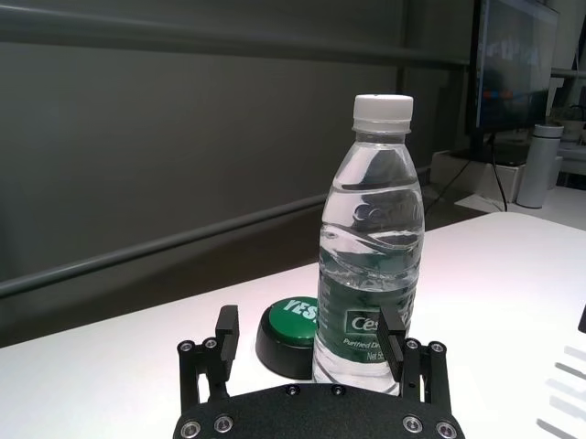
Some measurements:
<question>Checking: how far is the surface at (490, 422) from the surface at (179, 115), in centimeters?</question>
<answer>71.7</answer>
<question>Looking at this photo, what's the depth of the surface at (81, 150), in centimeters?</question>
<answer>65.3</answer>
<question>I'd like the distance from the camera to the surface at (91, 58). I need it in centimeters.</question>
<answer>62.0</answer>
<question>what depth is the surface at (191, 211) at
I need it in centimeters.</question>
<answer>83.1</answer>
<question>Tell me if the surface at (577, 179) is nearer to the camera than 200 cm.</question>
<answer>yes</answer>
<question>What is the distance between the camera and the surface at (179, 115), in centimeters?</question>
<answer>74.8</answer>
